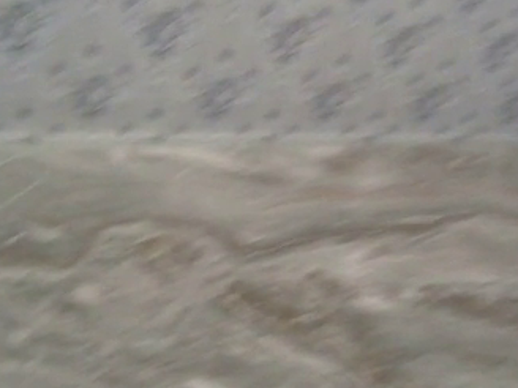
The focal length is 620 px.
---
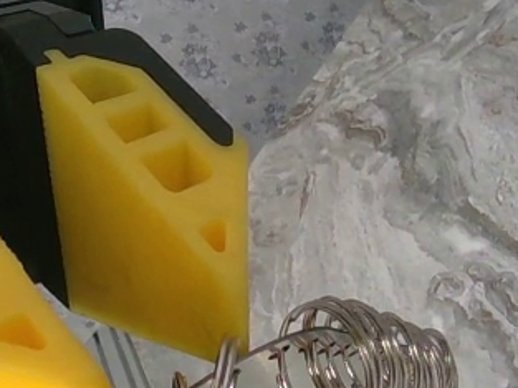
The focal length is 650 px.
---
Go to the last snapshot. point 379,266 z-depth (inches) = 21
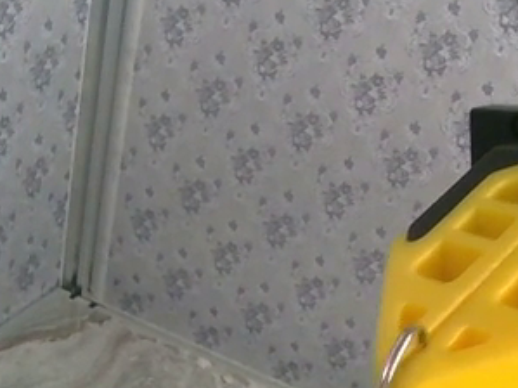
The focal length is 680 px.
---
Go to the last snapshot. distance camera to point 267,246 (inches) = 33
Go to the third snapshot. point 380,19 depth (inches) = 27
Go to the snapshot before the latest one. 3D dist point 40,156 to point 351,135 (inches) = 20
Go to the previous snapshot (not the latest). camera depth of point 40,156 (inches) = 5
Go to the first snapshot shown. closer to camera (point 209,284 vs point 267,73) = point 209,284
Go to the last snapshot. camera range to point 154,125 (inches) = 33
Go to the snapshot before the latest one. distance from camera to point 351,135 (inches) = 25
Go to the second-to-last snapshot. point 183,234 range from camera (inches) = 4
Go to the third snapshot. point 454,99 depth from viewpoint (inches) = 27
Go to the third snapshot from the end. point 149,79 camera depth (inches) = 22
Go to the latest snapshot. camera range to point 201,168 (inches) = 33
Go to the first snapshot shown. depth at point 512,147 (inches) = 27
